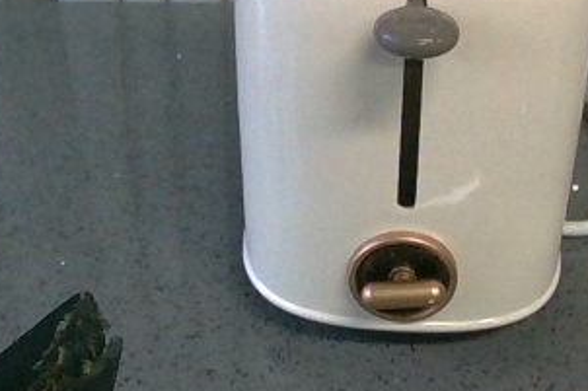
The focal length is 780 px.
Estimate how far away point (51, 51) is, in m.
0.570
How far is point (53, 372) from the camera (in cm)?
8.2
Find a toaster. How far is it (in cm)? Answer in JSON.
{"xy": [415, 30], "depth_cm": 21.2}
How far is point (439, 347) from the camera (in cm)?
30.7
